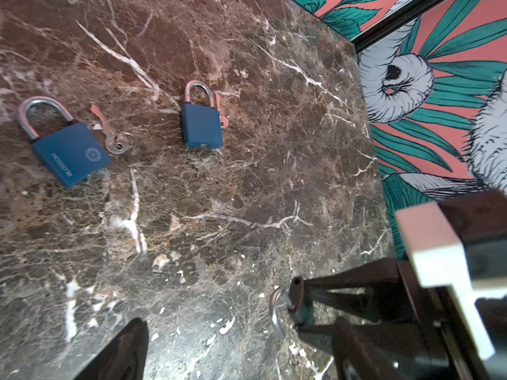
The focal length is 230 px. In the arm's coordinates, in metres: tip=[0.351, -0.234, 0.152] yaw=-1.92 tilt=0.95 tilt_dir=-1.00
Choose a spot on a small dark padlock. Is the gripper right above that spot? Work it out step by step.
Small dark padlock: at (71, 153)
Spot straight below the gripper: (131, 294)
Offset right in the image ≈ -0.057 m
Offset up in the image ≈ 0.098 m
Image right, in the arm's axes = (cos(yaw), sin(yaw)) = (cos(-1.92), sin(-1.92)) = (-0.342, -0.940)
Image up, in the arm's axes = (-sin(yaw), cos(yaw)) = (0.940, -0.342)
Move = offset right · image right + offset up · image up = -0.057 · (-0.342, -0.940) + 0.098 · (0.940, -0.342) = (0.112, 0.020) m
Goal = tip + move = (0.351, -0.234) + (0.112, 0.020) = (0.463, -0.214) m
Distance to move = √(0.112² + 0.020²) = 0.114 m
Lined up (within 0.02 m)? 0.114 ≥ 0.02, so no
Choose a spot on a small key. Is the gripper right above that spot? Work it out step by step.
Small key: at (117, 141)
Spot straight below the gripper: (131, 294)
Offset right in the image ≈ -0.027 m
Offset up in the image ≈ 0.120 m
Image right, in the arm's axes = (cos(yaw), sin(yaw)) = (cos(-1.92), sin(-1.92)) = (-0.342, -0.940)
Image up, in the arm's axes = (-sin(yaw), cos(yaw)) = (0.940, -0.342)
Move = offset right · image right + offset up · image up = -0.027 · (-0.342, -0.940) + 0.120 · (0.940, -0.342) = (0.122, -0.016) m
Goal = tip + move = (0.351, -0.234) + (0.122, -0.016) = (0.473, -0.250) m
Distance to move = √(0.122² + (-0.016)²) = 0.123 m
Lined up (within 0.02 m)? 0.123 ≥ 0.02, so no
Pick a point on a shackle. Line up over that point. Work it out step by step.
Shackle: at (35, 100)
Spot straight below the gripper: (131, 294)
Offset right in the image ≈ -0.082 m
Offset up in the image ≈ 0.130 m
Image right, in the arm's axes = (cos(yaw), sin(yaw)) = (cos(-1.92), sin(-1.92)) = (-0.342, -0.940)
Image up, in the arm's axes = (-sin(yaw), cos(yaw)) = (0.940, -0.342)
Move = offset right · image right + offset up · image up = -0.082 · (-0.342, -0.940) + 0.130 · (0.940, -0.342) = (0.150, 0.033) m
Goal = tip + move = (0.351, -0.234) + (0.150, 0.033) = (0.501, -0.201) m
Distance to move = √(0.150² + 0.033²) = 0.154 m
Lined up already (within 0.02 m)? 0.154 ≥ 0.02, so no
